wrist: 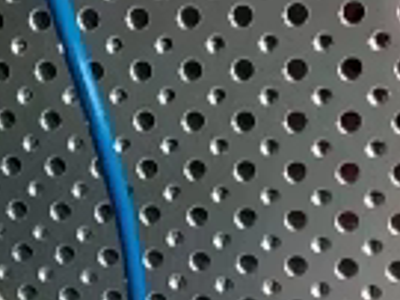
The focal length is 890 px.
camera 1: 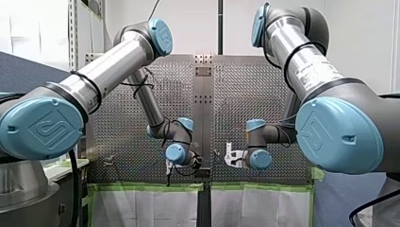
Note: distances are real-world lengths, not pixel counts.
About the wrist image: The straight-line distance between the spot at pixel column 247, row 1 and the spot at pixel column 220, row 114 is 4.4 cm.
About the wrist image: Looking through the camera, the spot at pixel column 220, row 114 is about 35.2 cm away.
